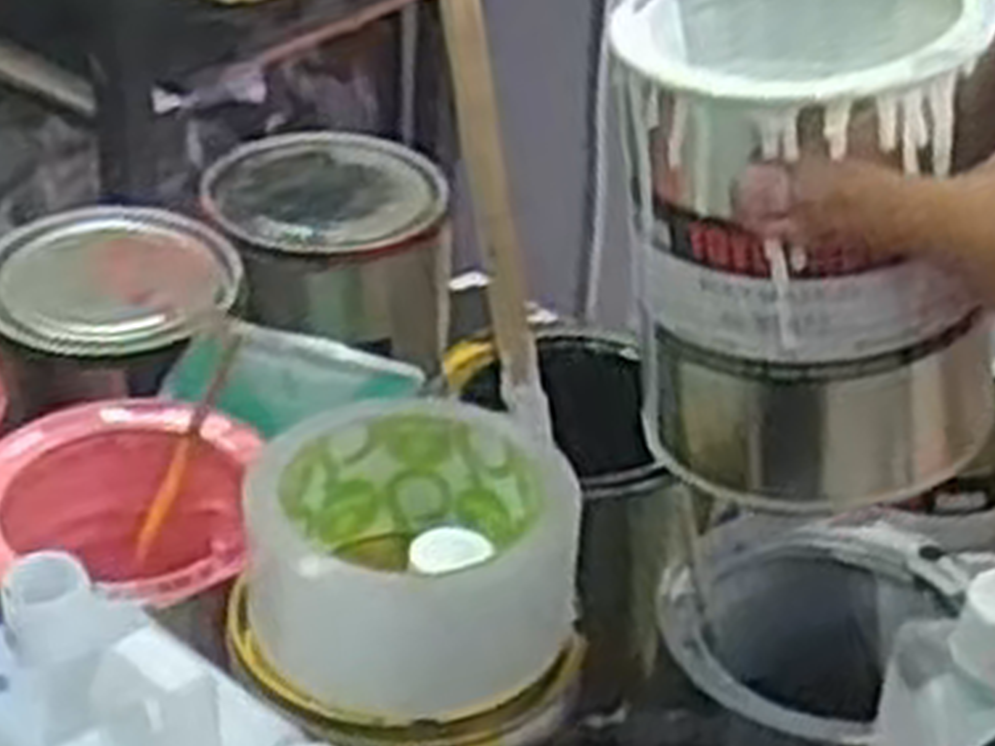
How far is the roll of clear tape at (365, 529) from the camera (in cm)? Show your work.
Edges: (243, 563), (577, 563)
True span ≈ 10.0 cm
Span in the image = 577 − 243 = 334 px
Focal length ≈ 1900 px
Depth = focal length × true span / span in the image = 1900 × 10.0 / 334 = 56.9 cm
